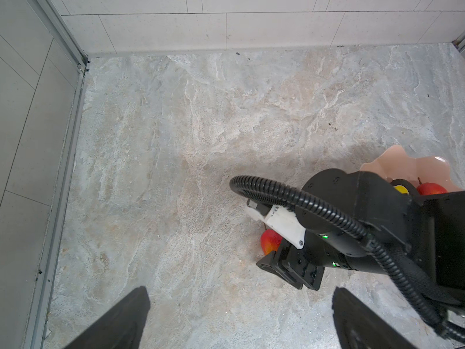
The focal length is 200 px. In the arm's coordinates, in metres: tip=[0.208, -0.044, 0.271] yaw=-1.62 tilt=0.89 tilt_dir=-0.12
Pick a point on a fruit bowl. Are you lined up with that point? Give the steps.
Fruit bowl: pixel (393, 165)
Going straight down, the gripper lands at: (228, 279)
Gap right in the picture ≈ 0.336 m
Gap up in the picture ≈ 0.195 m
Picture right, in the arm's axes = (cos(yaw), sin(yaw)) = (cos(-1.62), sin(-1.62)) = (-0.049, -0.999)
Picture up, in the arm's axes = (-sin(yaw), cos(yaw)) = (0.999, -0.049)
Move = gap right × picture right + gap up × picture up = 0.336 × (-0.049, -0.999) + 0.195 × (0.999, -0.049) = (0.178, -0.345) m
New position = tip + move = (0.208, -0.044) + (0.178, -0.345) = (0.386, -0.389) m
Length of the move = √(0.178² + (-0.345)²) = 0.388 m
Lined up (within 0.02 m)? 0.388 ≥ 0.02, so no
